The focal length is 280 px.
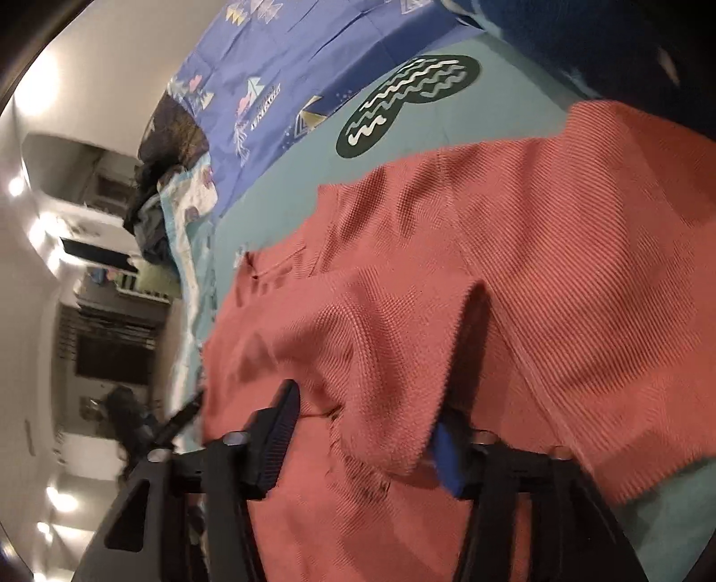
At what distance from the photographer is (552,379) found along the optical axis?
0.075 metres

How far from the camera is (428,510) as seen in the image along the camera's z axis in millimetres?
95

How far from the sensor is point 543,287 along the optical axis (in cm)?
8.5

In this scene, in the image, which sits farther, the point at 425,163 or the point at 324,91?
the point at 324,91

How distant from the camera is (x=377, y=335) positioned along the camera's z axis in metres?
0.112

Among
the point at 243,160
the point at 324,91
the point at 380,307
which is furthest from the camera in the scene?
the point at 243,160

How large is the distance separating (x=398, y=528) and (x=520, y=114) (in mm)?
223

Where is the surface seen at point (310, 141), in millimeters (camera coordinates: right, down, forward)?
(-56, -199, 266)

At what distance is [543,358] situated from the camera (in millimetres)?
79

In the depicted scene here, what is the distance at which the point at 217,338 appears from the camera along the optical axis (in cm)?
28.5

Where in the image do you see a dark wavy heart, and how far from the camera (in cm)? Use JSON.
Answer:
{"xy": [403, 90], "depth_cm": 17.0}

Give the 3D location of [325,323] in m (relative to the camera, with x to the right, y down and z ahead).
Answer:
(-0.016, 0.004, 0.129)

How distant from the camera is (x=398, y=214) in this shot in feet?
0.460

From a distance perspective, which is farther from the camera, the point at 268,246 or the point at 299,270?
the point at 268,246

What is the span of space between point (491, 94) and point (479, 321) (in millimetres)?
145

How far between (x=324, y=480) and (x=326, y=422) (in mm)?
36

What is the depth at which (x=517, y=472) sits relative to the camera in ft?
0.198

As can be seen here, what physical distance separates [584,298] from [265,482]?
115mm
